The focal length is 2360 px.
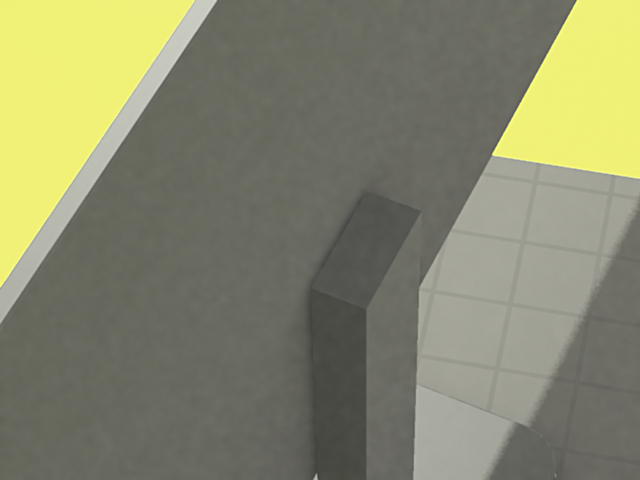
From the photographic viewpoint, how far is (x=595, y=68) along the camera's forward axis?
7.383ft

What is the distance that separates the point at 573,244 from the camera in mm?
1323

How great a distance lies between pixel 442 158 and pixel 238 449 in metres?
0.213

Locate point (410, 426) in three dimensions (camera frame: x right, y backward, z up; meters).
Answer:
(0.043, -1.117, -0.088)

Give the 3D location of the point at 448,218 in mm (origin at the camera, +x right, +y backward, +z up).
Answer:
(63, -1160, 11)

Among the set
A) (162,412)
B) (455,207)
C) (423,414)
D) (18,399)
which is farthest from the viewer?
(423,414)

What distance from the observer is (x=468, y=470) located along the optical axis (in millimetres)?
1227

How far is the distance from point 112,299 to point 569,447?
1.748 feet

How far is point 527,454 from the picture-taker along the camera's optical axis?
1.232 metres

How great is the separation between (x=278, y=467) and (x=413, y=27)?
200mm

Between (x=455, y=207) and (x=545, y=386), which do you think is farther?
(x=545, y=386)

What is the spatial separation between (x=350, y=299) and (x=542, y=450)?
30.1 cm

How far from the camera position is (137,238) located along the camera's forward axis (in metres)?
0.761

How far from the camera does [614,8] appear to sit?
2.295m

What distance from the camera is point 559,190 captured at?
134.6 centimetres

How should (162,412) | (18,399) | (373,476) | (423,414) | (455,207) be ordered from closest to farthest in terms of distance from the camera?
1. (18,399)
2. (162,412)
3. (373,476)
4. (455,207)
5. (423,414)

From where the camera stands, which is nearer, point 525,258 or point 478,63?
point 478,63

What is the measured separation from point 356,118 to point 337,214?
0.149 feet

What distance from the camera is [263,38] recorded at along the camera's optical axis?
2.648 feet

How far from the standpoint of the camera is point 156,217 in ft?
2.528

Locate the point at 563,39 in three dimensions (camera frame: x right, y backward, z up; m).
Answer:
(0.234, -2.272, 0.193)

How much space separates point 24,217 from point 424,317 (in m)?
0.923
